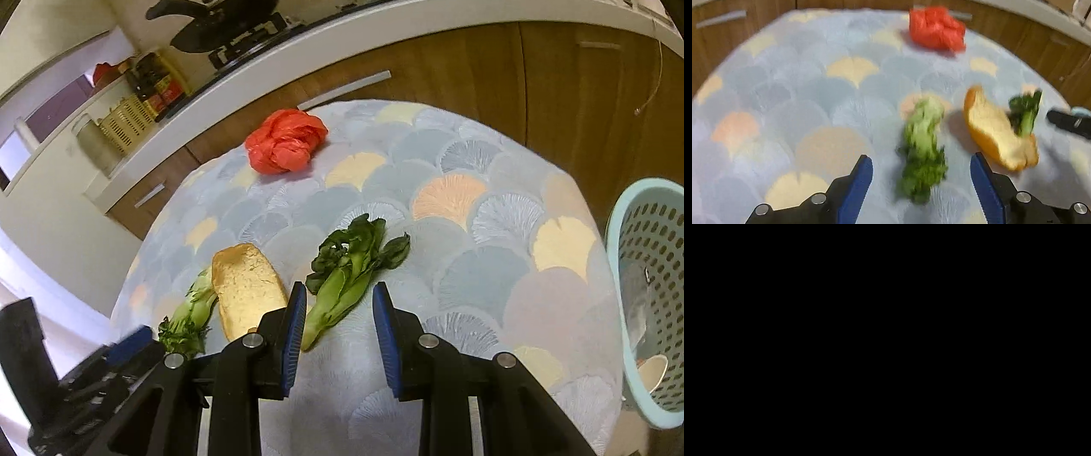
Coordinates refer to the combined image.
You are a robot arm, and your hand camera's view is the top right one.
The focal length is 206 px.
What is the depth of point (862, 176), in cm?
9.7
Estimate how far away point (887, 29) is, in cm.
29.5
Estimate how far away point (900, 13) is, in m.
0.349
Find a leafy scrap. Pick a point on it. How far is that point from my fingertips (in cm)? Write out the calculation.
Where the fingertips would meet: pixel (921, 160), depth: about 13.1 cm
Leafy scrap: pixel (923, 153), depth: about 14.9 cm
Forward = object depth - fingertip depth = 14.9 - 13.1 = 1.8 cm
Right of the fingertips: about 0.1 cm
Down from the fingertips: about -0.1 cm
Total distance = sqrt(forward^2 + right^2 + down^2) = sqrt(1.8^2 + 0.1^2 + (-0.1)^2) = 1.8 cm
